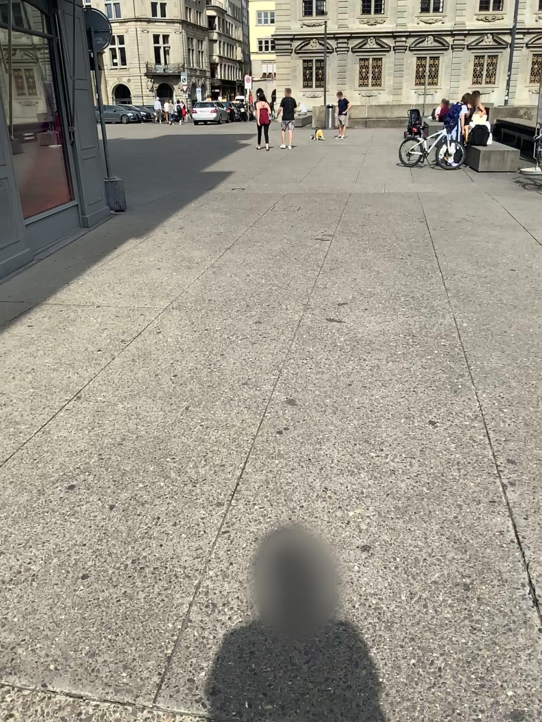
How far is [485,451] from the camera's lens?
9.34ft

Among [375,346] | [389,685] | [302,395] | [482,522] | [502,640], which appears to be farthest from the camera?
[375,346]

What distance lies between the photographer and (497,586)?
6.78 feet

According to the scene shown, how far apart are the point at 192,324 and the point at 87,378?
1039 mm

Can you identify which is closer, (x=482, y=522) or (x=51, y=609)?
(x=51, y=609)

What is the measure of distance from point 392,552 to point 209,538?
0.70 m

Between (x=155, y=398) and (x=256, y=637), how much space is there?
5.99 feet

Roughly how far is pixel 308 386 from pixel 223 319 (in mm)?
1314

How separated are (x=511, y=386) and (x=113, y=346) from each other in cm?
261

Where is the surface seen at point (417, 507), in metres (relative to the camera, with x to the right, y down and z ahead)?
(0.61, 0.64, 2.48)

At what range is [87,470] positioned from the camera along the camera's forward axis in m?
2.79

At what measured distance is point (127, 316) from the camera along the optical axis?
4.77 metres

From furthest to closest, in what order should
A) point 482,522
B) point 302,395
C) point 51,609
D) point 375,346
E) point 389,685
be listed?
point 375,346 > point 302,395 > point 482,522 > point 51,609 > point 389,685

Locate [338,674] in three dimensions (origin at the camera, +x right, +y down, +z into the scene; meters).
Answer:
(0.20, 0.94, 1.77)

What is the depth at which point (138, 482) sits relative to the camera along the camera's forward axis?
2689 millimetres

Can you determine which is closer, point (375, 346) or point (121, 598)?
point (121, 598)

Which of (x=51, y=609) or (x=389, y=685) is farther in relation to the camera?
(x=51, y=609)

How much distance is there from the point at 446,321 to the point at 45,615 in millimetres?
3469

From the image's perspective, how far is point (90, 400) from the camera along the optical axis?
3482mm

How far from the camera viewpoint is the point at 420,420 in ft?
10.3

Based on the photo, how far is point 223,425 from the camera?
3.16 meters

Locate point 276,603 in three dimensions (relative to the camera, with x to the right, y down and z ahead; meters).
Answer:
(0.02, 0.84, 2.02)

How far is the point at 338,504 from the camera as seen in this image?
252 centimetres
